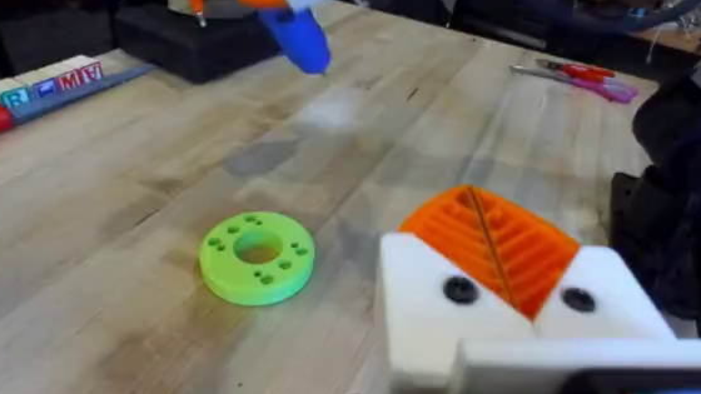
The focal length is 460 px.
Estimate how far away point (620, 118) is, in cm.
68.4
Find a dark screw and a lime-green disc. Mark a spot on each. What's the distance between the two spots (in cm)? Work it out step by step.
Dark screw: at (461, 289), depth ~ 11.4 cm
Lime-green disc: at (258, 249), depth ~ 37.6 cm
Difference in the image plane ~ 11.3 cm
Depth difference = 37.6 - 11.4 = 26.2 cm
Straight-line distance = sqrt(difference in the image plane**2 + depth difference**2) = sqrt(11.3**2 + 26.2**2) = 28.5 cm
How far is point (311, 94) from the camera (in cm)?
63.2
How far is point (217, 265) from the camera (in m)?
0.342
